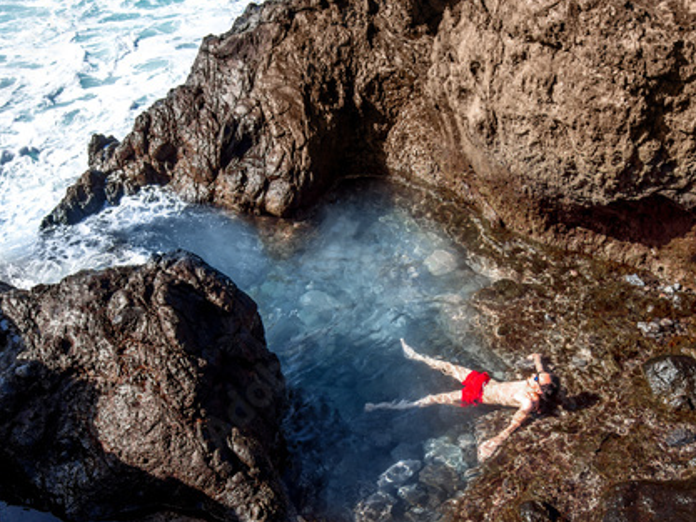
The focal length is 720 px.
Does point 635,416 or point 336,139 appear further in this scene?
point 336,139

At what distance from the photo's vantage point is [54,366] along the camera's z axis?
557 cm

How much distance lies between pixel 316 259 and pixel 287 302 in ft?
2.41

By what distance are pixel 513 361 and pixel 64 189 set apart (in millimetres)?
6911

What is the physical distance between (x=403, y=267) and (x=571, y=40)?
2.71 m

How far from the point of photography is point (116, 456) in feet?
17.5

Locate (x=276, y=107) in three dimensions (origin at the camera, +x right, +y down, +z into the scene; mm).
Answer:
(-734, -1704, 8792)

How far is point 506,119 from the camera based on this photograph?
7.19 metres

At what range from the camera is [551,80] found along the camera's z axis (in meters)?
6.79

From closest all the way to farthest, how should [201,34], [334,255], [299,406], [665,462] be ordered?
[665,462], [299,406], [334,255], [201,34]

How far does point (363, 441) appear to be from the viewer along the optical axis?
229 inches

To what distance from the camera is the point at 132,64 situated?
47.4 feet

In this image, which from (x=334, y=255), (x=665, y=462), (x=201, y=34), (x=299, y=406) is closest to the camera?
(x=665, y=462)

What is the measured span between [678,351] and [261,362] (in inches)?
145

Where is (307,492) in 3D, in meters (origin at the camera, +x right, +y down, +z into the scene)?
(-0.28, 1.78, 5.41)

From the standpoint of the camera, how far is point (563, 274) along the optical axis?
710cm

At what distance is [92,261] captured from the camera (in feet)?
28.5

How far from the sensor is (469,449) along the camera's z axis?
18.2ft

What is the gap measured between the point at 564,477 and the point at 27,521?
409cm

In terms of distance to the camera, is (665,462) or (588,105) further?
(588,105)

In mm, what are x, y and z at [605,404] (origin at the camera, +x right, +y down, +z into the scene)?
(2171, 1207, 5695)

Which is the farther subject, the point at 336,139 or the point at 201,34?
the point at 201,34

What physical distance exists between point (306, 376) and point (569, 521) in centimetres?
271
